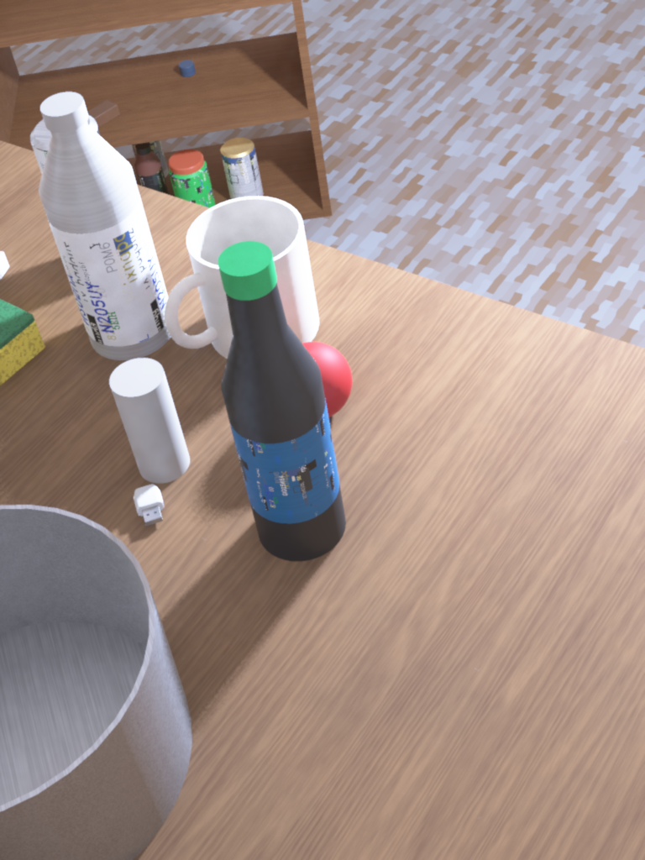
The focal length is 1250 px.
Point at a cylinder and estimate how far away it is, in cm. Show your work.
Position in the image: (149, 419)
Edges: (125, 429), (175, 412)
Size in the image = √((175 − 125)² + (429 − 412)²) = 53 px
Actual size ≈ 3.6 cm
Depth = focal length × actual size / size in the image = 1250 × 3.6 / 53 = 84.9 cm
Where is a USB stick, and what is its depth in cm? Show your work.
Position in the image: (149, 504)
Edges: (136, 508), (162, 501)
Size in the image = √((162 − 136)² + (508 − 501)²) = 27 px
Actual size ≈ 1.8 cm
Depth = focal length × actual size / size in the image = 1250 × 1.8 / 27 = 83.3 cm
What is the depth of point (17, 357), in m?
0.976
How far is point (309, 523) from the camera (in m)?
0.795
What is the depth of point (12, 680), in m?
0.778
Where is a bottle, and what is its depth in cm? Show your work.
Position in the image: (278, 414)
Edges: (228, 412), (322, 389)
Size in the image = √((322 − 228)² + (412 − 389)²) = 97 px
Actual size ≈ 5.7 cm
Depth = focal length × actual size / size in the image = 1250 × 5.7 / 97 = 73.5 cm
